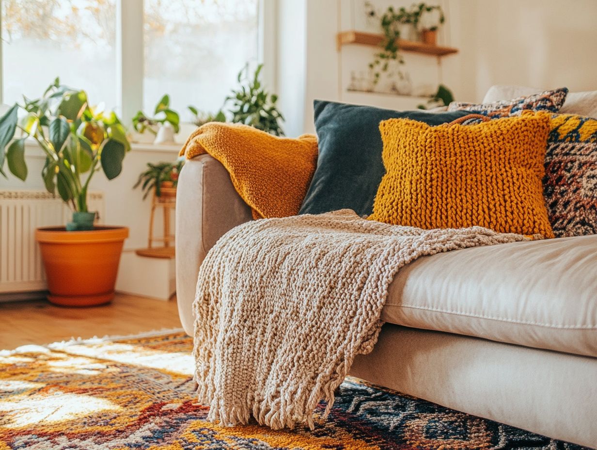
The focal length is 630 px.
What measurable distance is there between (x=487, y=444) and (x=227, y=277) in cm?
63

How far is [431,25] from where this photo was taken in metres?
4.11

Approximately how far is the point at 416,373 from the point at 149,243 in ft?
7.89

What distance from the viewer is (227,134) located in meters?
1.62

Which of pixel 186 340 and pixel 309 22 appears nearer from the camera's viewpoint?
pixel 186 340

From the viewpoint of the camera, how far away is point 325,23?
371cm

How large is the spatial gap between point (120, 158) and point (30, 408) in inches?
61.8

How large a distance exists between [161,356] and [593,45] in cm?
288

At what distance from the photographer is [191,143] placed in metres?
1.62

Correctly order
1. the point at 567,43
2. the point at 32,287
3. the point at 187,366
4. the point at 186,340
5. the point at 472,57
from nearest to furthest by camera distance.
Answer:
the point at 187,366 → the point at 186,340 → the point at 32,287 → the point at 567,43 → the point at 472,57

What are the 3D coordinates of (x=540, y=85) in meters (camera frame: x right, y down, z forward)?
(1.43, -0.83, 3.71)

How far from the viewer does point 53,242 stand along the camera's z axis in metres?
2.75

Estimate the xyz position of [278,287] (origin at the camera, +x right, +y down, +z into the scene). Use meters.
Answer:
(-0.04, 0.13, 1.28)

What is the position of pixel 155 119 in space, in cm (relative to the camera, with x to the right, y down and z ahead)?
(-80, -59, 351)

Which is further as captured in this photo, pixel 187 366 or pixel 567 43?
pixel 567 43

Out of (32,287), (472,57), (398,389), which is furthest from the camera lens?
(472,57)

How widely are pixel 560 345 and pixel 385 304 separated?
319mm

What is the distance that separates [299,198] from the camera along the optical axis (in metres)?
1.72

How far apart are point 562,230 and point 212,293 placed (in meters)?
0.82

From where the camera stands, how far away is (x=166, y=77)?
355 centimetres

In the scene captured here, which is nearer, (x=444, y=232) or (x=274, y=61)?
(x=444, y=232)

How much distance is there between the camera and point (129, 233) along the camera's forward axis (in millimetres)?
3320

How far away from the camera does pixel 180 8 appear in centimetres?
358
